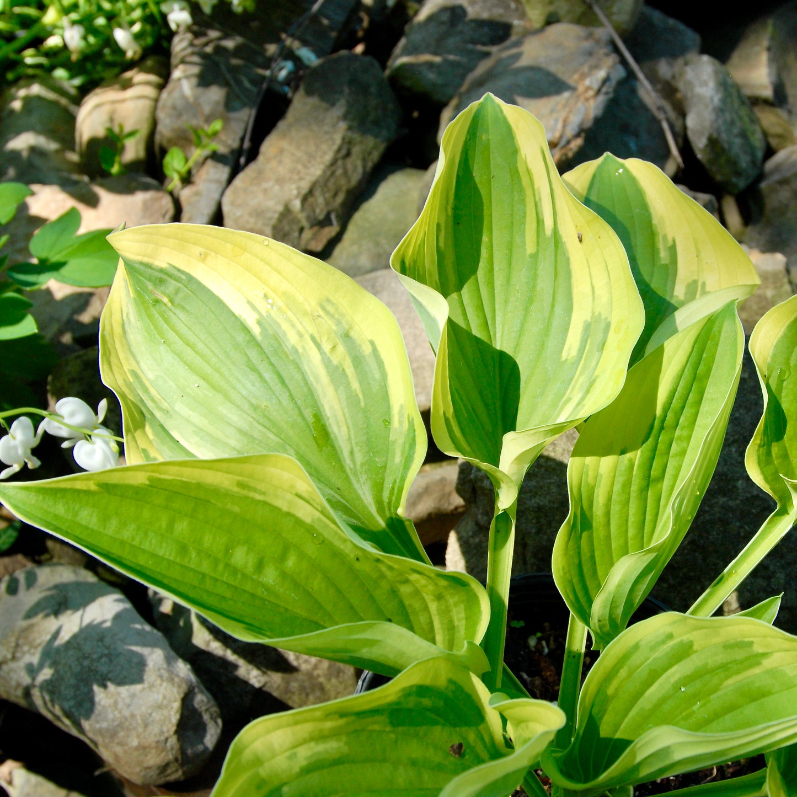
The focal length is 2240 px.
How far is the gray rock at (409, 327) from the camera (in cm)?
120.9
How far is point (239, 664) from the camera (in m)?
1.139
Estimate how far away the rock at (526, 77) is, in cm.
141.5
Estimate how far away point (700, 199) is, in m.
1.533
